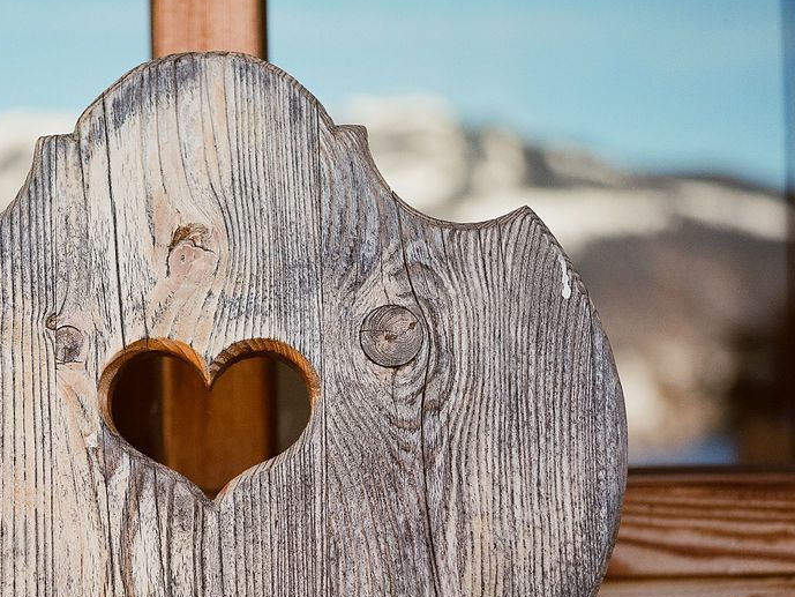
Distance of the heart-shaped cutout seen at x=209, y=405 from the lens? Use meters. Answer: 0.568 meters or so.
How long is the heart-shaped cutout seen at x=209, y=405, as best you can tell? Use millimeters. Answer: 88 millimeters end to end.
